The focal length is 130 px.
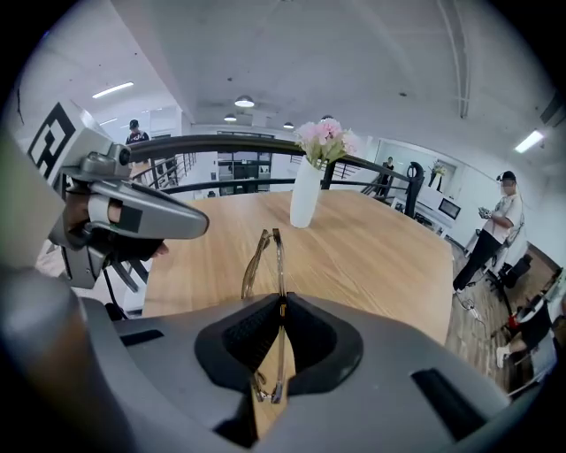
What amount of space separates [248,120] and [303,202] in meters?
6.164

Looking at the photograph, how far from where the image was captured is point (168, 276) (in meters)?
0.196

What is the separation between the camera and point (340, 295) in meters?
0.220

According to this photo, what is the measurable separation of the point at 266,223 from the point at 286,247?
11.8 cm

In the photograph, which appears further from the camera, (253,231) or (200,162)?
(200,162)

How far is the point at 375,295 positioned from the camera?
0.219 meters

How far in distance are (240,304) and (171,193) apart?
696 mm

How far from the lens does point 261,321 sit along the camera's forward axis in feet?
0.260

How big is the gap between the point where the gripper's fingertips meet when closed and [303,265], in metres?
0.177

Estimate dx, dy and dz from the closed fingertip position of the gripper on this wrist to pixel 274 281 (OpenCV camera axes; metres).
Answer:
(-0.012, 0.047, 0.126)

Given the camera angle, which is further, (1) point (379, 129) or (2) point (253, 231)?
(1) point (379, 129)

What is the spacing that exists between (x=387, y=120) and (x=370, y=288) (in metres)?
5.400

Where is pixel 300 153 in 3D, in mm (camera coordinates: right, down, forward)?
(89, -429, 718)

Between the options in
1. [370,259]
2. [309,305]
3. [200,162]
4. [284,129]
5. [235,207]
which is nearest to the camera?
[309,305]

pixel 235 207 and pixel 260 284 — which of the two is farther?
pixel 235 207

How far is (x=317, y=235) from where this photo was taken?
378mm

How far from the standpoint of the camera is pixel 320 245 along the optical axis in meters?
0.341

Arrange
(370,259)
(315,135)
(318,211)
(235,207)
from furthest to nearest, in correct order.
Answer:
(318,211) > (235,207) > (370,259) > (315,135)

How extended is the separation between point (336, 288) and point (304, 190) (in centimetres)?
24.4

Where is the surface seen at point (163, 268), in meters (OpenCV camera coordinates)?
(-0.244, 0.083, 0.206)

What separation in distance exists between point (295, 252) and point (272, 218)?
0.163 m

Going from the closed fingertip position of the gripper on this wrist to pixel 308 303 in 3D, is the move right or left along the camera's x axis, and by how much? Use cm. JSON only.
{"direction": "right", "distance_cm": 2.4}

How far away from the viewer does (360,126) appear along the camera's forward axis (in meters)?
3.740

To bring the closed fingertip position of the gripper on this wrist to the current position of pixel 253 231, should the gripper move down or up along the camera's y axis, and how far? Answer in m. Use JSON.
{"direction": "up", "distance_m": 0.041}

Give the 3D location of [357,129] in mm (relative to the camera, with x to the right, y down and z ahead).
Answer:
(2685, -3598, 3920)

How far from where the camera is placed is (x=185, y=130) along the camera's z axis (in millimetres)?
3267

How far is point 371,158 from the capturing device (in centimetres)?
423.4
